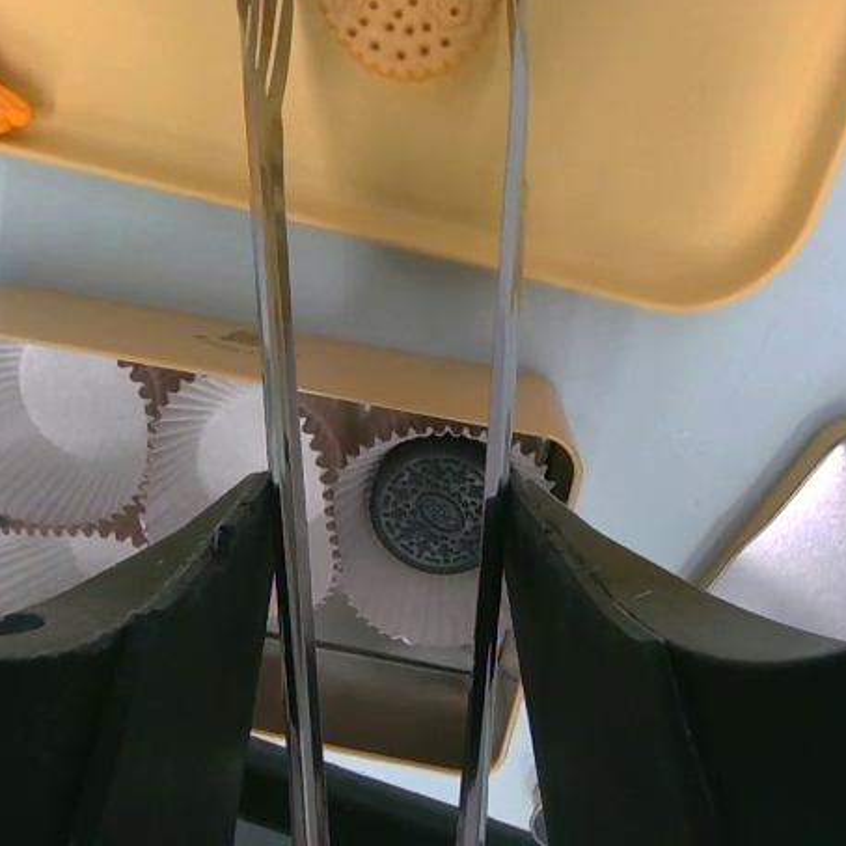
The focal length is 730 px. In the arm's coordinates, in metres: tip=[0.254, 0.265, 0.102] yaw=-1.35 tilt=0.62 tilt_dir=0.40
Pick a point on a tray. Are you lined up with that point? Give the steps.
Tray: at (630, 140)
Spot straight below the gripper: (415, 411)
Gap right in the picture ≈ 0.056 m
Gap up in the picture ≈ 0.072 m
Picture right, in the arm's axes = (cos(yaw), sin(yaw)) = (cos(-1.35), sin(-1.35)) = (0.219, -0.976)
Picture up, in the arm's axes = (-sin(yaw), cos(yaw)) = (0.976, 0.219)
Move = gap right × picture right + gap up × picture up = 0.056 × (0.219, -0.976) + 0.072 × (0.976, 0.219) = (0.083, -0.039) m
Target = tip + move = (0.254, 0.265) + (0.083, -0.039) = (0.337, 0.226) m
Distance to move = √(0.083² + (-0.039)²) = 0.092 m
Lined up (within 0.02 m)? 0.092 ≥ 0.02, so no
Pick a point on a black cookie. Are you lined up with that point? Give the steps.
Black cookie: at (435, 502)
Spot straight below the gripper: (415, 411)
Gap right in the picture ≈ 0.004 m
Gap up in the picture ≈ -0.033 m
Picture right, in the arm's axes = (cos(yaw), sin(yaw)) = (cos(-1.35), sin(-1.35)) = (0.219, -0.976)
Picture up, in the arm's axes = (-sin(yaw), cos(yaw)) = (0.976, 0.219)
Move = gap right × picture right + gap up × picture up = 0.004 × (0.219, -0.976) + (-0.033) × (0.976, 0.219) = (-0.031, -0.011) m
Target = tip + move = (0.254, 0.265) + (-0.031, -0.011) = (0.223, 0.254) m
Distance to move = √((-0.031)² + (-0.011)²) = 0.033 m
Lined up (within 0.02 m)? 0.033 ≥ 0.02, so no
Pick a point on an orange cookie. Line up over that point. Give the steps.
Orange cookie: at (410, 8)
Spot straight below the gripper: (415, 411)
Gap right in the picture ≈ -0.002 m
Gap up in the picture ≈ 0.104 m
Picture right, in the arm's axes = (cos(yaw), sin(yaw)) = (cos(-1.35), sin(-1.35)) = (0.219, -0.976)
Picture up, in the arm's axes = (-sin(yaw), cos(yaw)) = (0.976, 0.219)
Move = gap right × picture right + gap up × picture up = -0.002 × (0.219, -0.976) + 0.104 × (0.976, 0.219) = (0.101, 0.025) m
Target = tip + move = (0.254, 0.265) + (0.101, 0.025) = (0.355, 0.290) m
Distance to move = √(0.101² + 0.025²) = 0.104 m
Lined up to begin with (within 0.02 m)? 0.104 ≥ 0.02, so no
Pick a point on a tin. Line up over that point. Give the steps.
Tin: at (218, 336)
Spot straight below the gripper: (415, 411)
Gap right in the picture ≈ -0.058 m
Gap up in the picture ≈ 0.019 m
Picture right, in the arm's axes = (cos(yaw), sin(yaw)) = (cos(-1.35), sin(-1.35)) = (0.219, -0.976)
Picture up, in the arm's axes = (-sin(yaw), cos(yaw)) = (0.976, 0.219)
Move = gap right × picture right + gap up × picture up = -0.058 × (0.219, -0.976) + 0.019 × (0.976, 0.219) = (0.006, 0.061) m
Target = tip + move = (0.254, 0.265) + (0.006, 0.061) = (0.260, 0.326) m
Distance to move = √(0.006² + 0.061²) = 0.061 m
Lined up to begin with (within 0.02 m)? 0.061 ≥ 0.02, so no
